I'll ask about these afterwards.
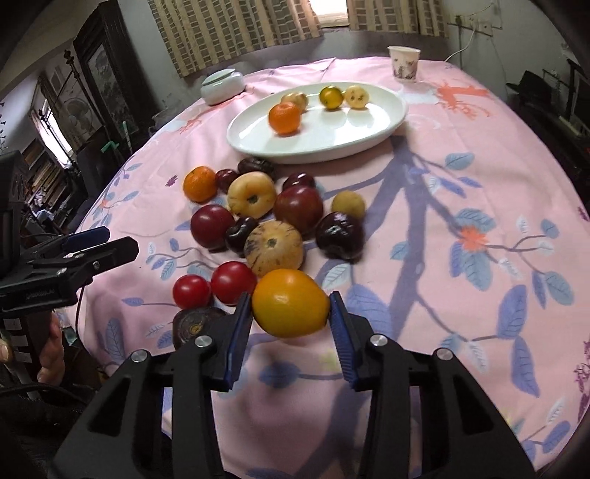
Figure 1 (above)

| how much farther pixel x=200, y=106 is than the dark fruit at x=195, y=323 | 45.5 centimetres |
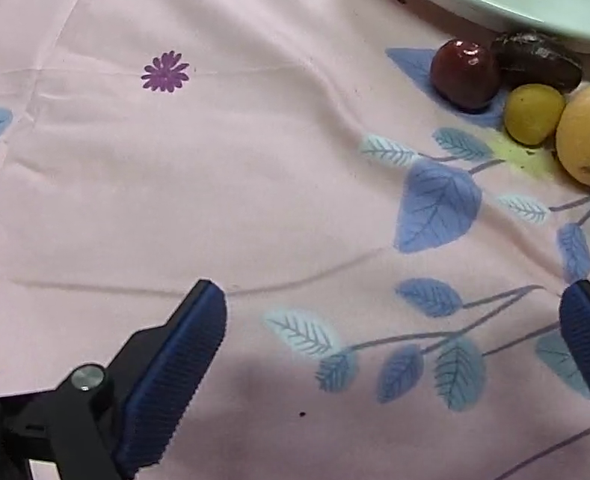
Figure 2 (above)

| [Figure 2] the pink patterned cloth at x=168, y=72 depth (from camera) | 21.0 centimetres |
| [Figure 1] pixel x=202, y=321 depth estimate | 13.8 centimetres |
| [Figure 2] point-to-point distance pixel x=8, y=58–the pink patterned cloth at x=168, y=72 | 11.7 centimetres |
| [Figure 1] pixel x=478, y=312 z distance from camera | 10.7 centimetres |
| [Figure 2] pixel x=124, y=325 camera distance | 16.0 centimetres |
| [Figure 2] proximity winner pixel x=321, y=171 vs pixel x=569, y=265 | pixel x=569, y=265 |
